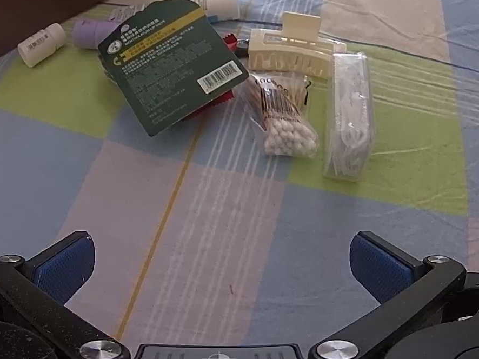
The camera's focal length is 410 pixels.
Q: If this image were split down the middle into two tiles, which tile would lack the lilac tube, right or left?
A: Right.
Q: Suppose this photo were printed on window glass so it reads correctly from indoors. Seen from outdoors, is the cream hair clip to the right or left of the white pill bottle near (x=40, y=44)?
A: Left.
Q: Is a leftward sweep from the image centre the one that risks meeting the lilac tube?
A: Yes.
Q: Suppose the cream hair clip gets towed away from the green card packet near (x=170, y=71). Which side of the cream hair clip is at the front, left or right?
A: Right.
